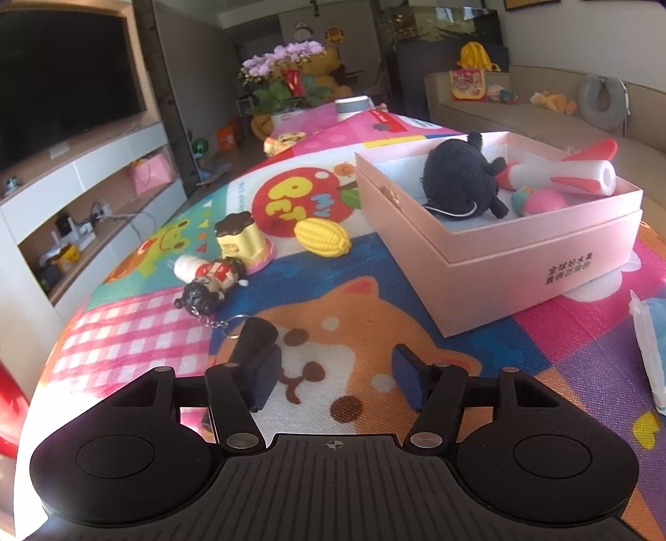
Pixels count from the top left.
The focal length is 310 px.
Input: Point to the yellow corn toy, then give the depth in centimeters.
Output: (320,237), 25.5cm
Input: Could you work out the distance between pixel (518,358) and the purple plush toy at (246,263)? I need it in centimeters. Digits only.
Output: No purple plush toy in view.
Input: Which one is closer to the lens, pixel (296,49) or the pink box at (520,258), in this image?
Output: pink box at (520,258)
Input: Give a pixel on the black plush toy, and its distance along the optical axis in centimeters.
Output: (457,179), 24.7cm
